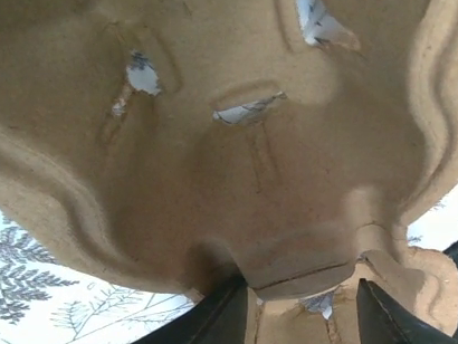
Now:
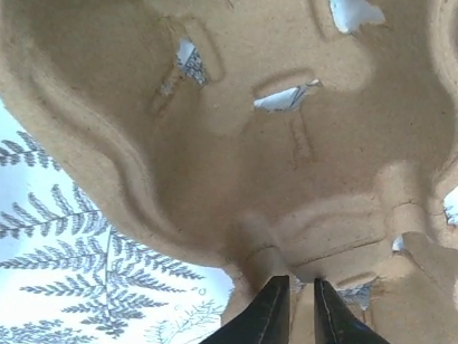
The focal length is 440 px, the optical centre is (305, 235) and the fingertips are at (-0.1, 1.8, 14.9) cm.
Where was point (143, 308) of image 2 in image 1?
[48, 288]
